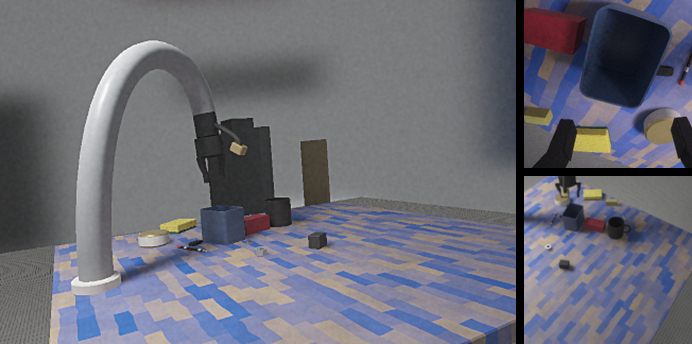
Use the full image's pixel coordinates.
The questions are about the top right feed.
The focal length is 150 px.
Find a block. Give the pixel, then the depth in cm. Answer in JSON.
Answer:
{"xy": [551, 30], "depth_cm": 19.7}

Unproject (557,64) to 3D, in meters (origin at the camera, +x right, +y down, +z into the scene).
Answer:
(-0.094, -0.036, 0.274)

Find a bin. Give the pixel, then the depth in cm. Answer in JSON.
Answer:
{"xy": [623, 55], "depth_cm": 24.7}

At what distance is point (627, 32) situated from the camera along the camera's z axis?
226 millimetres

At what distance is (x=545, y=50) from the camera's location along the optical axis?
26.2cm

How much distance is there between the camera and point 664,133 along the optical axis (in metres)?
0.290

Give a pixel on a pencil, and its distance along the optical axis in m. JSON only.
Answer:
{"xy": [691, 56], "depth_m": 0.227}

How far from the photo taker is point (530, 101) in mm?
335

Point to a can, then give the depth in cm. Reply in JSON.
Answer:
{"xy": [659, 126], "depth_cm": 28.0}

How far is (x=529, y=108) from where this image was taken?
0.340 meters

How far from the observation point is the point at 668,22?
0.211m

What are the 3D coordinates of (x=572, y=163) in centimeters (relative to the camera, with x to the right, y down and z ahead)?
(-52.3, 112.5, 196.8)

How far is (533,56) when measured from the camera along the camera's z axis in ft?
0.891

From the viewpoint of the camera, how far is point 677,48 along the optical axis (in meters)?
0.231

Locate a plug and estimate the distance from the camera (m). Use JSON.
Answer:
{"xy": [665, 71], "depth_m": 0.245}
